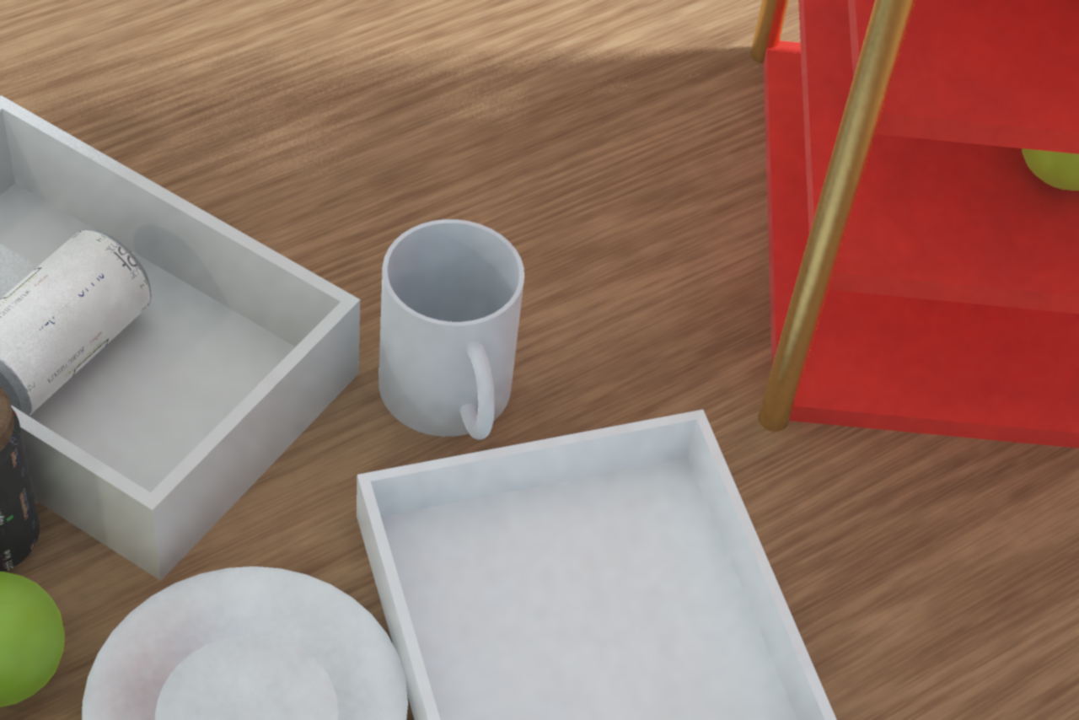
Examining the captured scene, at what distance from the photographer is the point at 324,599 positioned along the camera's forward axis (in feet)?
3.824

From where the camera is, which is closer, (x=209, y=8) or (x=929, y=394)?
(x=929, y=394)

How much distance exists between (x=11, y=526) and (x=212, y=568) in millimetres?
123

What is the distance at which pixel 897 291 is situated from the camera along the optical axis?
3.921ft

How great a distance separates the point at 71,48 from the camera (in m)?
1.466

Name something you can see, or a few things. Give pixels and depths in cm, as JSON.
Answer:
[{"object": "can", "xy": [67, 314], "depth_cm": 122.4}]

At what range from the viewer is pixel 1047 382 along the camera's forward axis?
131.9cm

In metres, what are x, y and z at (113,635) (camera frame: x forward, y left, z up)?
(1.136, 0.247, -0.160)

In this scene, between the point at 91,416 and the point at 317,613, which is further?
the point at 91,416

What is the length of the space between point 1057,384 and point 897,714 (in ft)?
0.924

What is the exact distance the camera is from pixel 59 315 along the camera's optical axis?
122.1cm

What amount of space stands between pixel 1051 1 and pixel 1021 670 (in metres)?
0.403

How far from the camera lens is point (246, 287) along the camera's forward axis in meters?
1.287

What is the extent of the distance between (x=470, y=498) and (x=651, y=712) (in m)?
0.182

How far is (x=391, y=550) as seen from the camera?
1.205 meters

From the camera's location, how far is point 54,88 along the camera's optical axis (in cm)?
143.7

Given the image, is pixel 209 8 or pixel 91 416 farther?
pixel 209 8

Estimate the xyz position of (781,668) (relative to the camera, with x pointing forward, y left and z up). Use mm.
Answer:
(1165, -144, -183)
